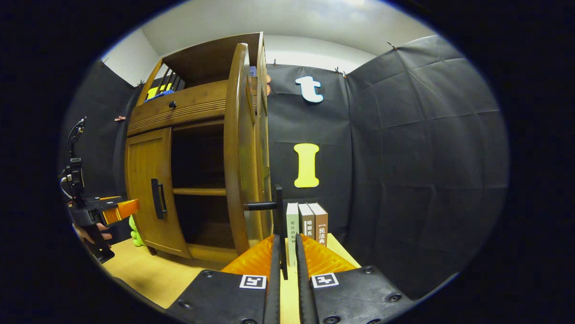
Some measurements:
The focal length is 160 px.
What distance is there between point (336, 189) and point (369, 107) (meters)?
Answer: 0.678 metres
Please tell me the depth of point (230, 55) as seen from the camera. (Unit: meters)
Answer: 0.590 metres
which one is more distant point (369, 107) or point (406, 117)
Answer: point (369, 107)
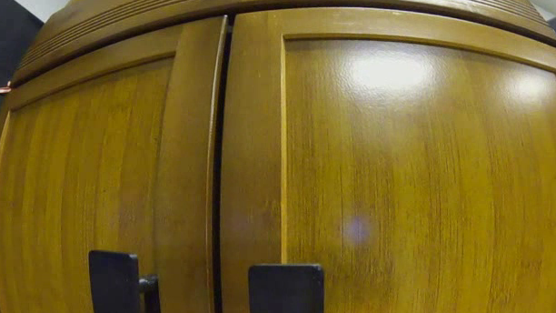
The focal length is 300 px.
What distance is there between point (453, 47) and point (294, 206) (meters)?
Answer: 0.160 metres
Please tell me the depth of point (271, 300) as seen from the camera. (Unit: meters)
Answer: 0.096 metres
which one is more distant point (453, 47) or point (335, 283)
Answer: point (453, 47)
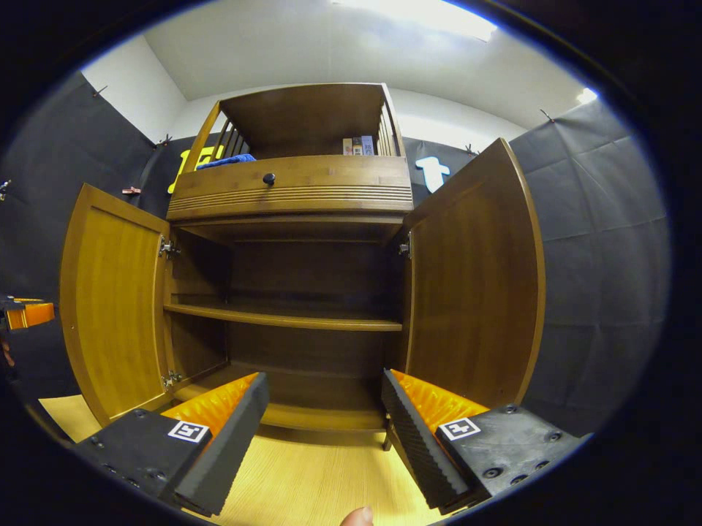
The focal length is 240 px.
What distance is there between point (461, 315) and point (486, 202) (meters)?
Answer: 0.142 metres
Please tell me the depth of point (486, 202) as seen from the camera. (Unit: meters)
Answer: 0.199 metres
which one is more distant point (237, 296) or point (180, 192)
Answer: point (237, 296)
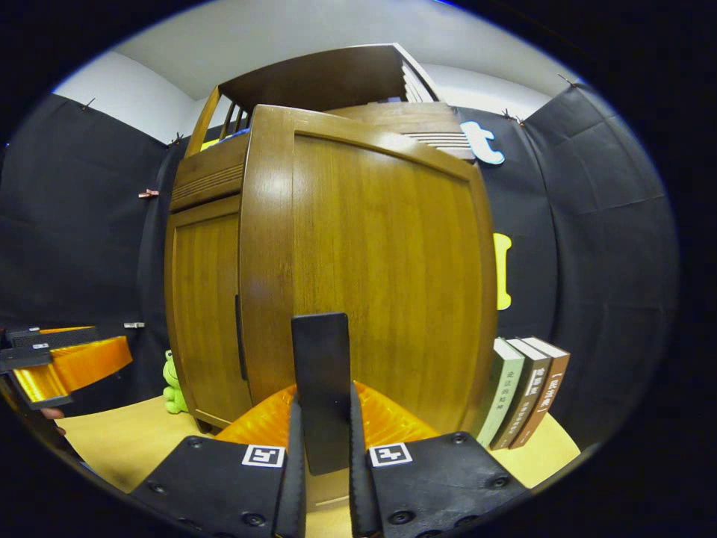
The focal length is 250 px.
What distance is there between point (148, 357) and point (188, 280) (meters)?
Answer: 0.800 metres
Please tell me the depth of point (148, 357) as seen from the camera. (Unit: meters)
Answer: 0.671 metres
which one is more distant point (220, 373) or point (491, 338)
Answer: point (220, 373)
